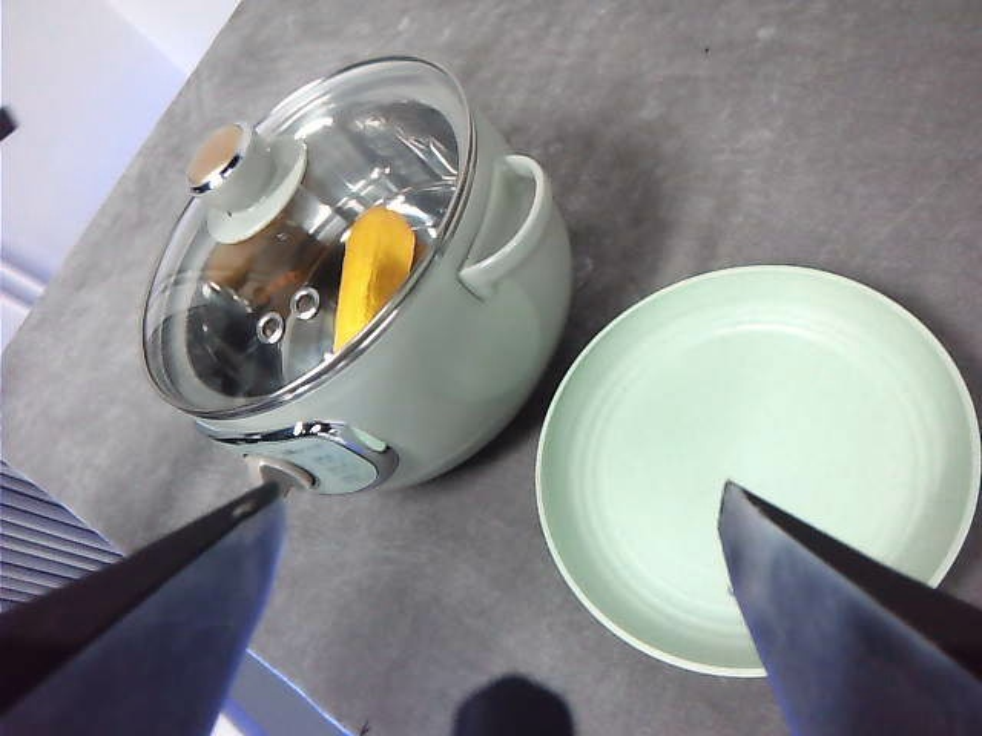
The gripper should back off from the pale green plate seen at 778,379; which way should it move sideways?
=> left
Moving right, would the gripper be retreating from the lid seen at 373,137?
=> yes
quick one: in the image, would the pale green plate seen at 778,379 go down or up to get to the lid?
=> up
